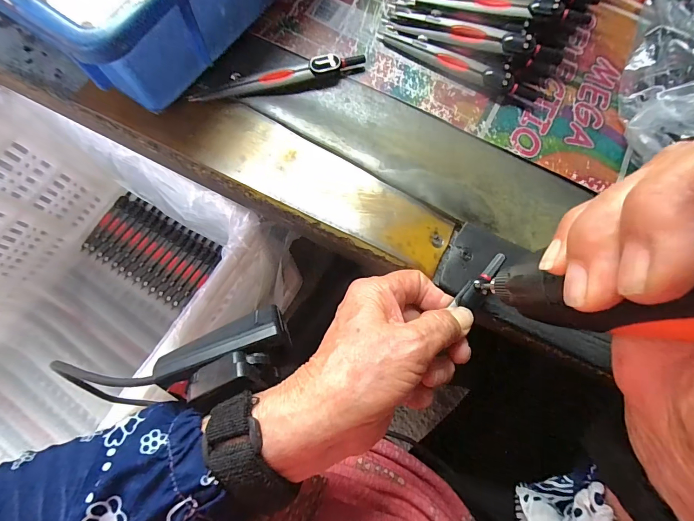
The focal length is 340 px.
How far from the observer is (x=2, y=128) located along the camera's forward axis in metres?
0.394

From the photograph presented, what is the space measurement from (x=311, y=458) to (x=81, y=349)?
1.804 ft

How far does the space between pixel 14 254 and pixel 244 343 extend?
0.520 meters

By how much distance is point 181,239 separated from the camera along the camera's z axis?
22.51 inches

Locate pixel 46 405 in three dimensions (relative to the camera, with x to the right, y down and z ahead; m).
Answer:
(-0.449, 0.217, 0.510)

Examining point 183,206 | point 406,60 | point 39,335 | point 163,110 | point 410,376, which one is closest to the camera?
point 410,376

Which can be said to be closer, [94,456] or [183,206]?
[94,456]

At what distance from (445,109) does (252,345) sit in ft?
0.719

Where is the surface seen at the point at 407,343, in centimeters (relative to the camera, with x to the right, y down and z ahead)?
(2.9, 4.0, 16.5)

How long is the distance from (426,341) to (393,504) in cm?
16.4

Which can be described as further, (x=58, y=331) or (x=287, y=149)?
(x=58, y=331)

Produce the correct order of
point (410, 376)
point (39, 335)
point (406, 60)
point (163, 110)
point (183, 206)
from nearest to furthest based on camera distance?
point (410, 376), point (163, 110), point (406, 60), point (183, 206), point (39, 335)

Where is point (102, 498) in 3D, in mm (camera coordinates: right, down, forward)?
(-105, 102, 146)

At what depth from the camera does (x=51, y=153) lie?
45.6 centimetres

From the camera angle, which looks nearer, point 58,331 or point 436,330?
point 436,330

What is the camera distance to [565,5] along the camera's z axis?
0.801 ft

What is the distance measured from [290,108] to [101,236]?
1.619ft

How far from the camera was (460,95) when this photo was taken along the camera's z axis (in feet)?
0.874

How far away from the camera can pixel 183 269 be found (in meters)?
0.567

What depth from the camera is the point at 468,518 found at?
297mm

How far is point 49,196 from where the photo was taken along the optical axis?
1.595 ft

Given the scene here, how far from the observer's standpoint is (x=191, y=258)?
57.2cm

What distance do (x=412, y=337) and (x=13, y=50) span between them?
0.361 metres
